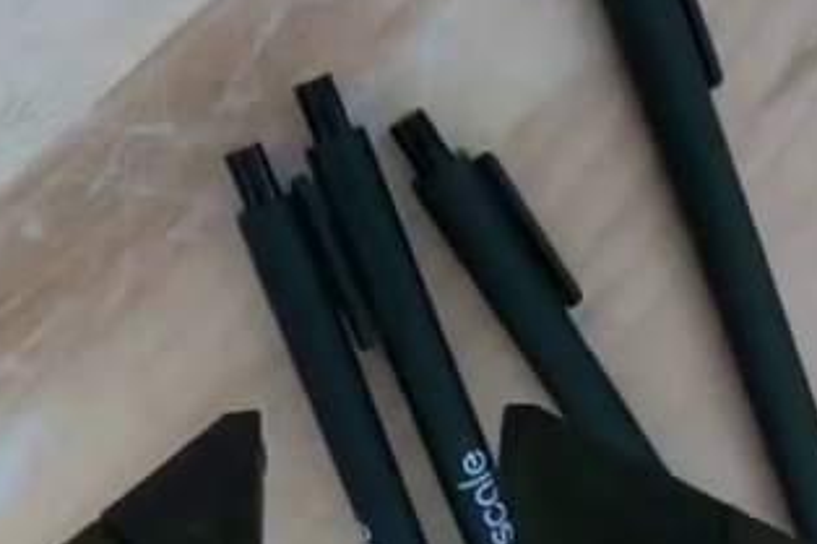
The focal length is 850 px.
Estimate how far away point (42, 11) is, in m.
0.128
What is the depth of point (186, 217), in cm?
13.7
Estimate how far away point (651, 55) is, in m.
0.132
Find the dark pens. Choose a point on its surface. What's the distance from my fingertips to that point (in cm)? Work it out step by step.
Where the fingertips would meet: pixel (376, 434), depth ~ 11.0 cm
Dark pens: pixel (500, 253), depth ~ 13.7 cm
Forward = object depth - fingertip depth = 13.7 - 11.0 = 2.7 cm
Right of the fingertips ~ 2.3 cm
Down from the fingertips ~ -2.4 cm
Total distance = sqrt(forward**2 + right**2 + down**2) = sqrt(2.7**2 + 2.3**2 + (-2.4)**2) = 4.3 cm
